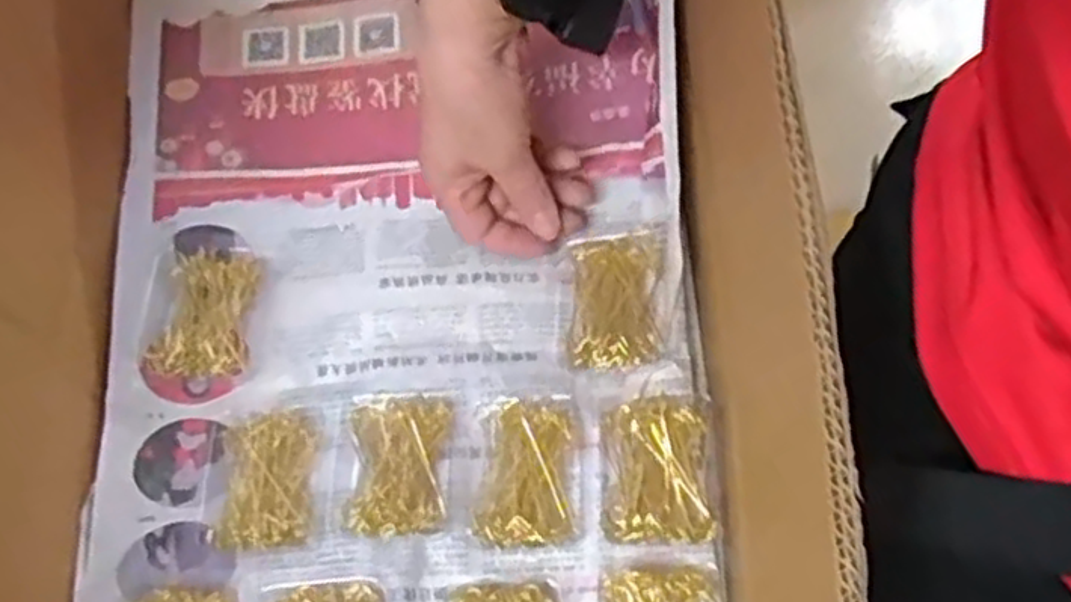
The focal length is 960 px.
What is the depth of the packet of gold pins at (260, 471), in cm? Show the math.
Opposite edges: (271, 411), (262, 549)
True size ≈ 6.9 cm
Size in pixels = √((271 − 262)² + (549 − 411)²) = 138 px
Distance = focal length × true size ÷ size in pixels = 960 × 6.9 ÷ 138 = 48.0 cm
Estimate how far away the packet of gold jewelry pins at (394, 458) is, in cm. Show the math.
Opposite edges: (400, 396), (400, 535)
True size ≈ 6.8 cm
Size in pixels = 535 − 396 = 139 px
Distance = focal length × true size ÷ size in pixels = 960 × 6.8 ÷ 139 = 47.0 cm
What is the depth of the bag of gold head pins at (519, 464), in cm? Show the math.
Opposite edges: (524, 399), (524, 547)
True size ≈ 7.2 cm
Size in pixels = 547 − 399 = 148 px
Distance = focal length × true size ÷ size in pixels = 960 × 7.2 ÷ 148 = 46.7 cm
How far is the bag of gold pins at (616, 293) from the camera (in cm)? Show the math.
Opposite edges: (616, 235), (616, 369)
True size ≈ 7.0 cm
Size in pixels = 369 − 235 = 134 px
Distance = focal length × true size ÷ size in pixels = 960 × 7.0 ÷ 134 = 50.1 cm
